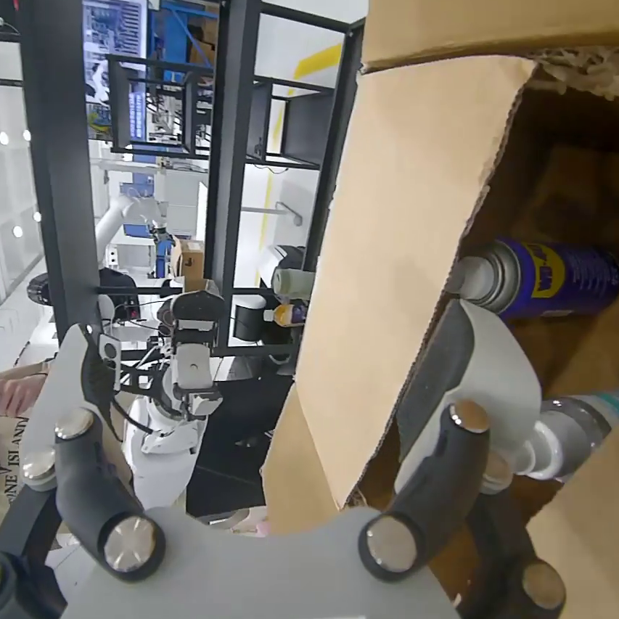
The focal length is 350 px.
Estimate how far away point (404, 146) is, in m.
0.157
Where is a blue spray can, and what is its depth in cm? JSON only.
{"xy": [556, 276], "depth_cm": 18.7}
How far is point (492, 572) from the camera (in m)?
0.069
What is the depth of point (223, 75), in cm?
81.6
